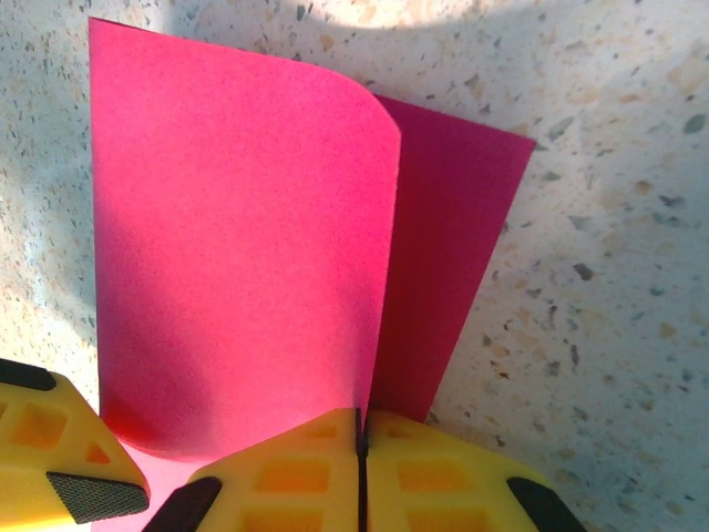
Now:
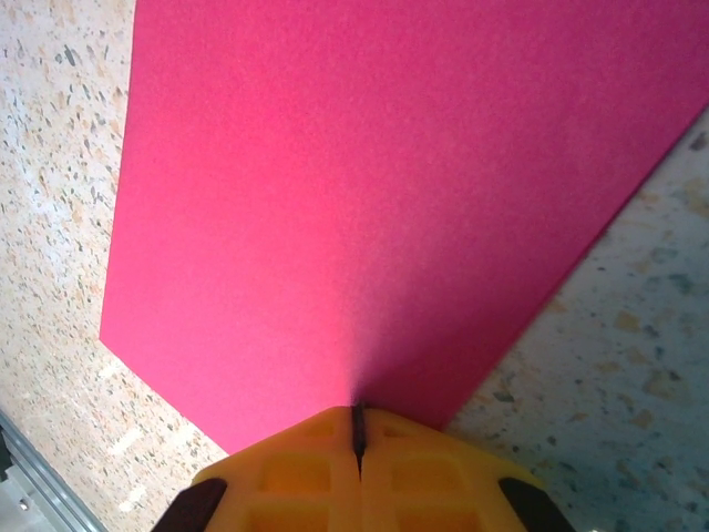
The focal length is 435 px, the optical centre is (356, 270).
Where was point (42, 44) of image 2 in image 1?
[72, 308]
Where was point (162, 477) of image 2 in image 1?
out of view
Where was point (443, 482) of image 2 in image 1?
on the gripper
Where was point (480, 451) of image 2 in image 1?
on the gripper
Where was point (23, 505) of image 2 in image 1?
out of view
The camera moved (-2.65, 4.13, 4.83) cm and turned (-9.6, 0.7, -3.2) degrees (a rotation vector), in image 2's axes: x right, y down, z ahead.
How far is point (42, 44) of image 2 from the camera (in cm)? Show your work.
In image 1: (72, 308)
Lens distortion: small
Without the rotation = (72, 308) rotated by (9.6, -0.7, 3.2) degrees = (64, 219)
Disparity in y = 219 - 44 = 175 px
Pixels from centre = 219 - 270 = -51 px
Depth = (focal length * move down - pixels from centre * move ahead) / disparity = (435 * 4.13 - (-51) * 4.83) / 175 = (1796.55 - (-246.33)) / 175 = 2042.88 / 175 = 11.7 cm
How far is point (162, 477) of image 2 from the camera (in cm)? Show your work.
In image 1: out of view, so can't triangulate
Depth: about 17.2 cm
